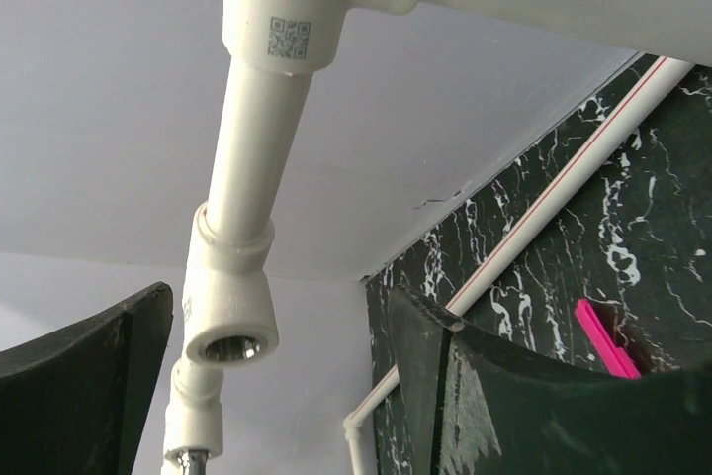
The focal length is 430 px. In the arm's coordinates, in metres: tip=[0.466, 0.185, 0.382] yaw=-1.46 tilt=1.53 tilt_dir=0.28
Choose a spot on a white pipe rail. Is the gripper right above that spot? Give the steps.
White pipe rail: at (668, 69)
Where the gripper would land: right of the picture
Gap right in the picture ≈ -0.011 m
Gap up in the picture ≈ 0.242 m
Picture right, in the arm's axes = (cos(yaw), sin(yaw)) = (cos(-1.46), sin(-1.46)) = (0.111, -0.994)
Picture up, in the arm's axes = (-sin(yaw), cos(yaw)) = (0.994, 0.111)
Move = gap right · picture right + gap up · picture up = -0.011 · (0.111, -0.994) + 0.242 · (0.994, 0.111) = (0.239, 0.038) m
Goal = tip + move = (0.466, 0.185) + (0.239, 0.038) = (0.705, 0.223) m
Length of the move = √(0.239² + 0.038²) = 0.242 m
Lined up (within 0.02 m)? 0.242 ≥ 0.02, so no
